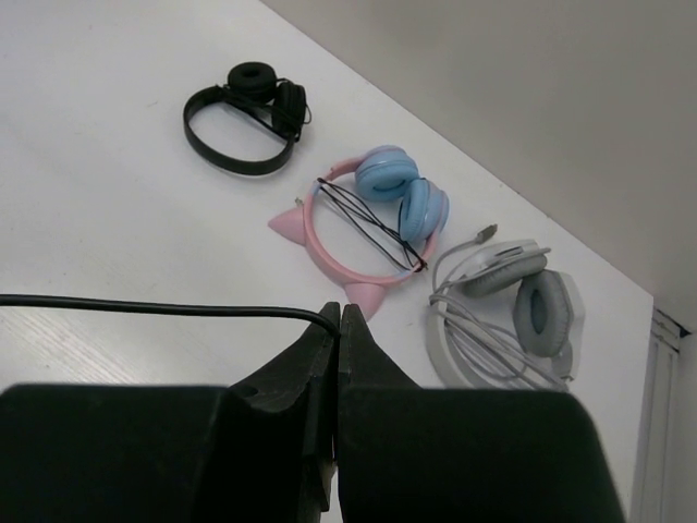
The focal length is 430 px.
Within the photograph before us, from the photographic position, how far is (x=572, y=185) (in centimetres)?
68.3

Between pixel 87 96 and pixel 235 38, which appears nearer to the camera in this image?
pixel 87 96

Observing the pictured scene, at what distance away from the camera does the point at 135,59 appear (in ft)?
1.912

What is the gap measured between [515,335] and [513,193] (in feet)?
0.887

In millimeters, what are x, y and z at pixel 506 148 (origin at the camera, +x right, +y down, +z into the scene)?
(244, -180, 697)

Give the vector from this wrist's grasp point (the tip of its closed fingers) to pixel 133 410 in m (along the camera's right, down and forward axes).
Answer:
(-0.011, -0.007, -0.116)

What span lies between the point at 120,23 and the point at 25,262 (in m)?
0.390

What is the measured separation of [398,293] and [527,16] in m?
0.403

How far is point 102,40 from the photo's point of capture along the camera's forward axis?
1.897 ft

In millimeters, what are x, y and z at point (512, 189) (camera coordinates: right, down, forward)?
(268, -120, 740)

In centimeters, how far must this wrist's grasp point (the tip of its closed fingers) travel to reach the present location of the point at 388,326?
37.9

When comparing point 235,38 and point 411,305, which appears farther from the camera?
point 235,38

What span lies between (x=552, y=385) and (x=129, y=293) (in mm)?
493

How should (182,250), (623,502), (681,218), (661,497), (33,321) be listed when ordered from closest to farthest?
(33,321) → (182,250) → (623,502) → (661,497) → (681,218)

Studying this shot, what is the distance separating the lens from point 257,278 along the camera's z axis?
490 millimetres

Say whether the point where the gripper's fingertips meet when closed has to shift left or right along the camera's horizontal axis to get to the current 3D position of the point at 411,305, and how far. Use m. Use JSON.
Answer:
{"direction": "right", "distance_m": 0.074}

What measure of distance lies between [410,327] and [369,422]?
508 mm

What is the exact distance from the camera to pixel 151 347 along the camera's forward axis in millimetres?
416

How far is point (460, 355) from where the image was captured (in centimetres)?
50.0

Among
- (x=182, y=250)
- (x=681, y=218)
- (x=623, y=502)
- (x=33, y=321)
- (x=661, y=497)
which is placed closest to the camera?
(x=33, y=321)

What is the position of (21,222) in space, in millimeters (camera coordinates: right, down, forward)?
(-341, -36, 427)

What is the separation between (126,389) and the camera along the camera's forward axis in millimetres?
34

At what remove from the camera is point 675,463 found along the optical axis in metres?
0.603

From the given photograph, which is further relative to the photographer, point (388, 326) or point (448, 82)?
point (448, 82)

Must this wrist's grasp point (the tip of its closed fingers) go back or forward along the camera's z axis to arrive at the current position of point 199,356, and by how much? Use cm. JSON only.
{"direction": "forward", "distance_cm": 27.8}

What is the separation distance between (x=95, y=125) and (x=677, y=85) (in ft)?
2.352

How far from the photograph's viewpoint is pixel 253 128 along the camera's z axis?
1.963 feet
